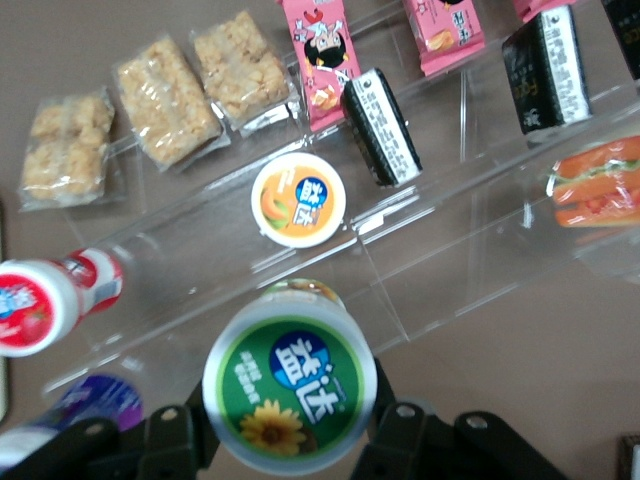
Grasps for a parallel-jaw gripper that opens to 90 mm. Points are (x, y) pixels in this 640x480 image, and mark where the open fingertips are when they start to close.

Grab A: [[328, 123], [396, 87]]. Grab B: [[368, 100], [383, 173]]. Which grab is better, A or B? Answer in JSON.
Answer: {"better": "A", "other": "too_narrow"}

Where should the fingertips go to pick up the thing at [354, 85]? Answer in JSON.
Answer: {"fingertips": [[341, 151], [409, 122]]}

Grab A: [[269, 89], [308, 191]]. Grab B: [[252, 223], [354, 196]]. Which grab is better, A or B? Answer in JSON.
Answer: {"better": "B", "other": "finger_hits_object"}

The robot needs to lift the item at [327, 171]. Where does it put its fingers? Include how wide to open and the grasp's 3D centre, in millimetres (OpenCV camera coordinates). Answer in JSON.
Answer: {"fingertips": [[300, 141], [301, 257]], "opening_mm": 75, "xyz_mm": [-15, -26, 251]}

